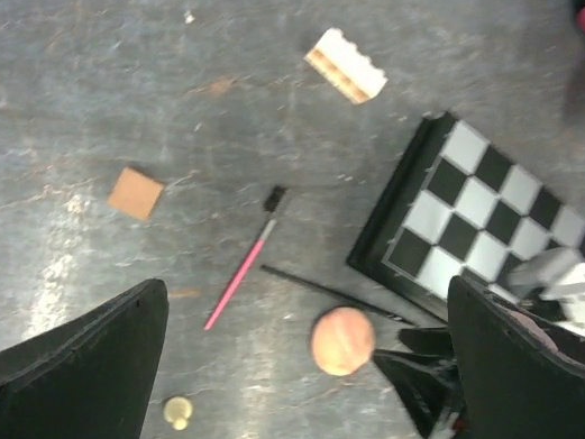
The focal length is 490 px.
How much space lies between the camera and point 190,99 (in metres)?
0.391

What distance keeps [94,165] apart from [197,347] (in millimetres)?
164

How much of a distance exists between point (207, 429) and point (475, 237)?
0.285 m

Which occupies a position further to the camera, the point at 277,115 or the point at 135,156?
the point at 277,115

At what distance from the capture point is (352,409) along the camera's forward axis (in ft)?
1.447

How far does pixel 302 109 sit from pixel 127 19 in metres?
0.152

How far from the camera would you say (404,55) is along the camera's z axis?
0.444 meters

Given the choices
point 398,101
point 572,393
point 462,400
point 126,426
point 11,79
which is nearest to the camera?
point 572,393

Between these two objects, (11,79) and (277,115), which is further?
(277,115)

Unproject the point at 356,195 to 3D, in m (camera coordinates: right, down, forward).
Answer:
(0.058, -0.021, 0.435)

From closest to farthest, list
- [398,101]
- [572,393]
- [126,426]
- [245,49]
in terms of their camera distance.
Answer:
[572,393] → [126,426] → [245,49] → [398,101]

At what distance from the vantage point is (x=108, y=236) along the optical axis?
377mm

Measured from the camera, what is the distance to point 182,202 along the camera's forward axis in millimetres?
392

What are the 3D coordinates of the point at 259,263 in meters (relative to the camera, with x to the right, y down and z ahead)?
(-0.027, 0.037, 0.412)

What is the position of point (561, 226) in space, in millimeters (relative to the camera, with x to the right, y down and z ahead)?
(261, 7, 457)

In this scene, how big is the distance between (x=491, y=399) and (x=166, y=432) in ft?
1.138

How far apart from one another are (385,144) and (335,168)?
2.16 inches

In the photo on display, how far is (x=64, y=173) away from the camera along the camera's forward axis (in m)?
0.367

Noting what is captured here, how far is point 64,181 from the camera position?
367 mm

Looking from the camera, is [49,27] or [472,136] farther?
[472,136]

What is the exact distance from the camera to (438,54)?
0.453 metres

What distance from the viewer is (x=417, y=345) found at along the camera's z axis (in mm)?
396

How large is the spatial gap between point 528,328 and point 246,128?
1.090 ft
